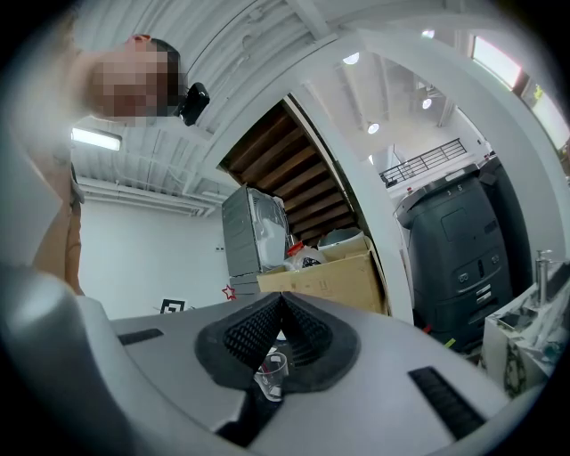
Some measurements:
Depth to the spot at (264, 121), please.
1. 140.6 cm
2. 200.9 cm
1
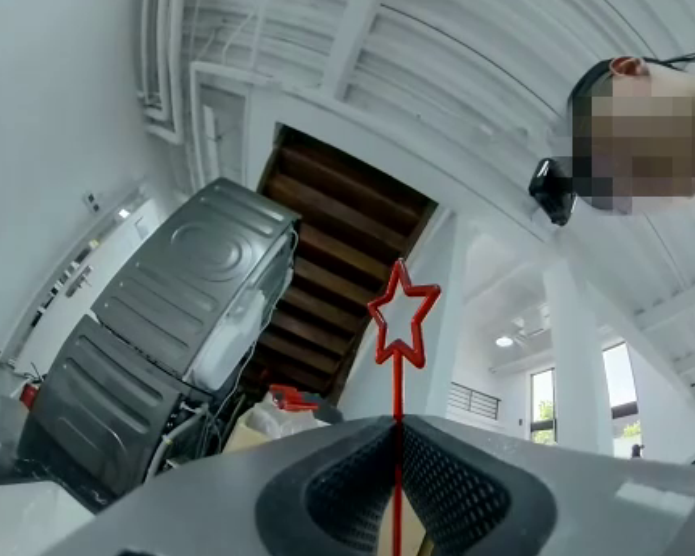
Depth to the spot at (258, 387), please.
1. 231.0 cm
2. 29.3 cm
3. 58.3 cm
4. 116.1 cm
1
